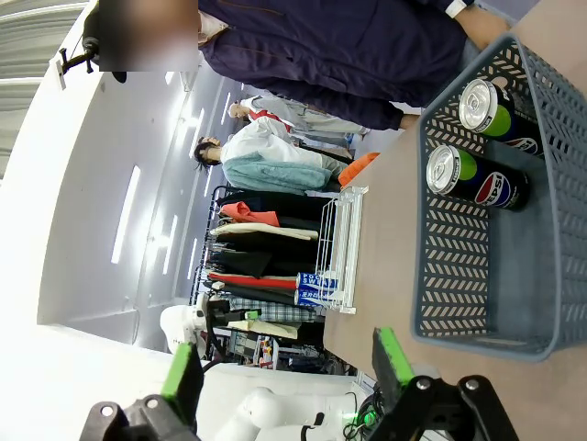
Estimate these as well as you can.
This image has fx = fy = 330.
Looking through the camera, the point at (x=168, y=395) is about 4 inches away.
